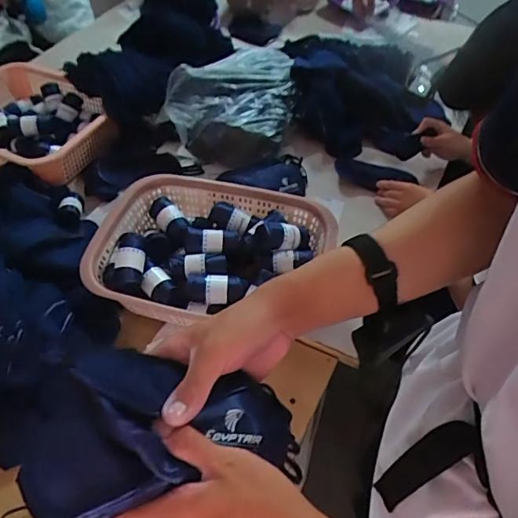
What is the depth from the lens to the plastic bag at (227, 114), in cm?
88.0
